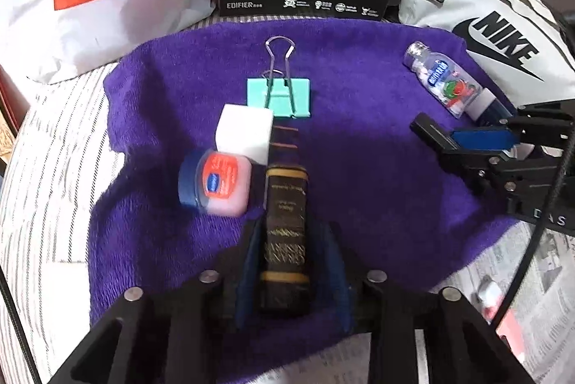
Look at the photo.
The width across the white charger at pixel (244, 133) works out to 3 centimeters.
Seen from the camera, of the white charger at pixel (244, 133) and the teal binder clip at pixel (279, 92) the further one is the teal binder clip.
When the purple towel at pixel (357, 76) and the small Vaseline jar at pixel (217, 185) are compared by distance to the camera, the closer is the small Vaseline jar.
The distance separating the purple towel at pixel (357, 76) and the small Vaseline jar at pixel (217, 185) is roughly 15 centimeters.
